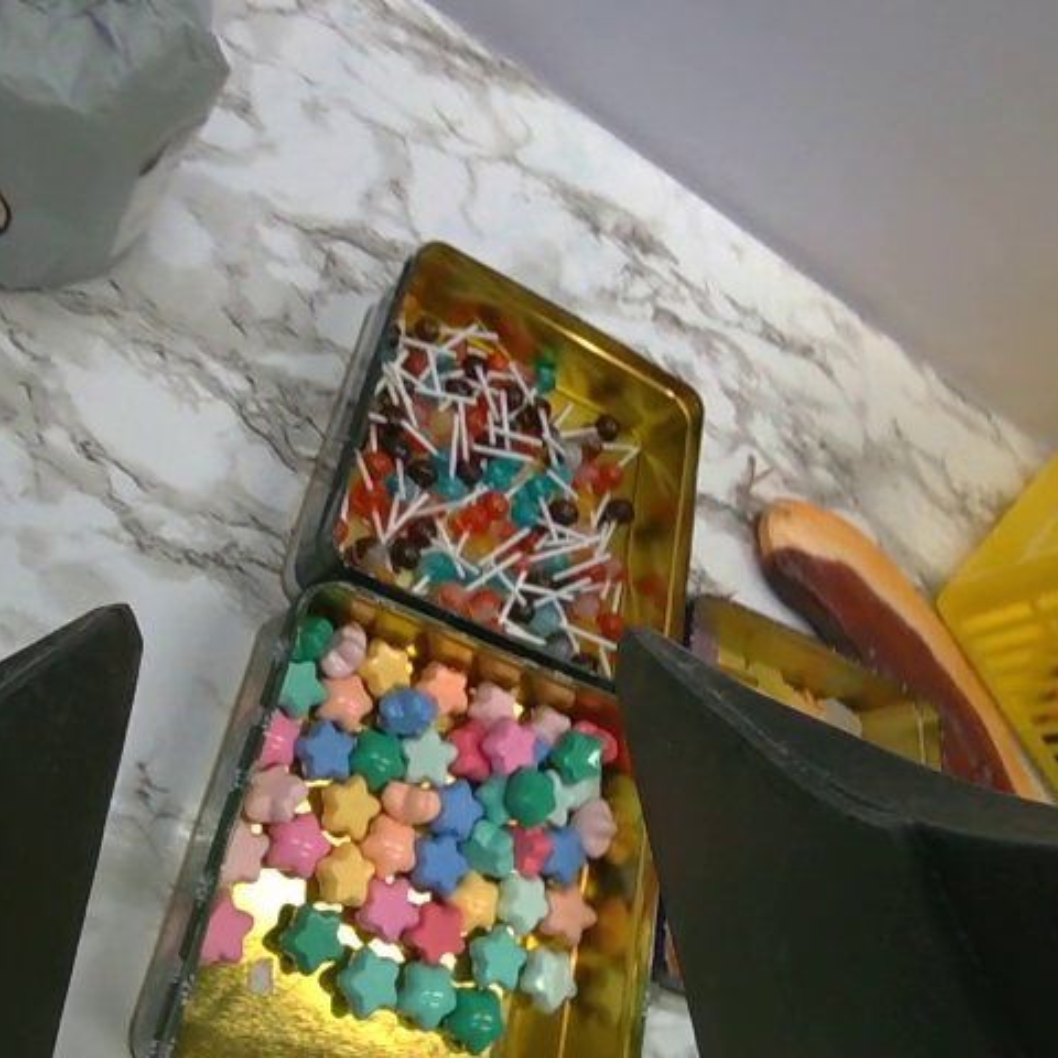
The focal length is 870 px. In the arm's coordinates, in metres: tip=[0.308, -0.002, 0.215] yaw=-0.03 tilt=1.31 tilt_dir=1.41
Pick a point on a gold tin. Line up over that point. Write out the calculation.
Gold tin: pixel (298, 1015)
Going straight down, the gripper lands at: (147, 783)
Offset right in the picture: about 0.060 m
Offset up in the picture: about -0.078 m
Picture right, in the arm's axes = (cos(yaw), sin(yaw)) = (cos(-0.03), sin(-0.03)) = (1.000, -0.030)
Picture up, in the arm's axes = (-sin(yaw), cos(yaw)) = (0.030, 1.000)
Move = offset right * picture right + offset up * picture up = 0.060 * (1.000, -0.030) + (-0.078) * (0.030, 1.000) = (0.058, -0.080) m
Goal = tip + move = (0.308, -0.002) + (0.058, -0.080) = (0.366, -0.082) m
Length of the move = sqrt(0.058^2 + (-0.080)^2) = 0.099 m
Lined up already (within 0.02 m)? 0.099 >= 0.02, so no
